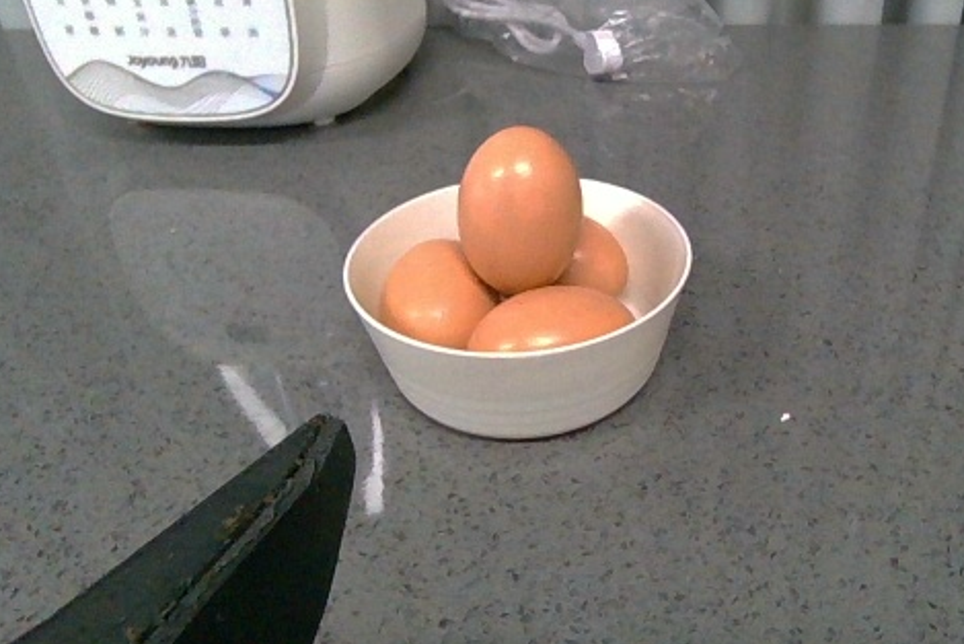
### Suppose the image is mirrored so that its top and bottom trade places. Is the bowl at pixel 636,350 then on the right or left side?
Right.

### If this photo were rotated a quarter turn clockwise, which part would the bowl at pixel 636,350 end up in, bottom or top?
Bottom.

